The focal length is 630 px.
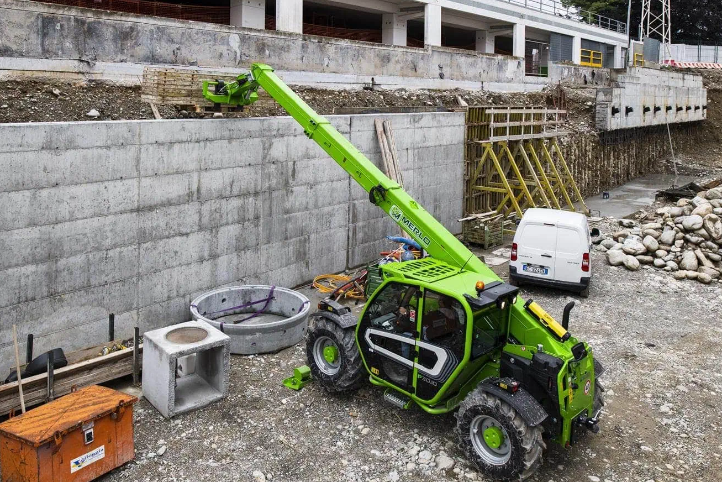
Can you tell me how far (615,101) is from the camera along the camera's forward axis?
83.7 ft

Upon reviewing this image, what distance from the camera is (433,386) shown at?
22.2ft

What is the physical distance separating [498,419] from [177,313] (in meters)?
5.35

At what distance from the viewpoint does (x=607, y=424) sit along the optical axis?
7517 mm

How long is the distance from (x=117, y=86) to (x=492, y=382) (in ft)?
35.2

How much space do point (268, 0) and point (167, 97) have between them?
18961mm

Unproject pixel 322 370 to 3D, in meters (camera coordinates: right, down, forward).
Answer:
(-0.48, 1.60, 7.85)

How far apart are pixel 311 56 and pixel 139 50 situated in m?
5.29

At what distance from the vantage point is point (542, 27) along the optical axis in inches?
1529

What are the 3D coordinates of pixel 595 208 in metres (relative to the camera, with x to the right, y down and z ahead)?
(7.89, -1.10, 21.71)

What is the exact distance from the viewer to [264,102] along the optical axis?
1569cm

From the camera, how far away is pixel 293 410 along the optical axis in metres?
7.49

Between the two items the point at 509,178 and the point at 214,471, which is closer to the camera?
the point at 214,471

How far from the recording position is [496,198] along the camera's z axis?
18348 millimetres

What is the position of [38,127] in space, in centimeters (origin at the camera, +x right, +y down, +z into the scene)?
(-392, -138, 749)

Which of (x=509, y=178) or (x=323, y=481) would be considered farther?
(x=509, y=178)

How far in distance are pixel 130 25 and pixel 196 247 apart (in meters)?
6.69

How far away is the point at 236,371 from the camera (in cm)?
843

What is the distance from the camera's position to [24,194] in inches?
293

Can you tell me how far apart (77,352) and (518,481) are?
5489 mm

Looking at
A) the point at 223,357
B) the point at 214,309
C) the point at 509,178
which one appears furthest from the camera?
the point at 509,178

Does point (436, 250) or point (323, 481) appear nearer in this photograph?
point (323, 481)

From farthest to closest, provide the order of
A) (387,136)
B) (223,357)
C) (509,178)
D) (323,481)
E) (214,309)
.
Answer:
(509,178) > (387,136) > (214,309) > (223,357) > (323,481)
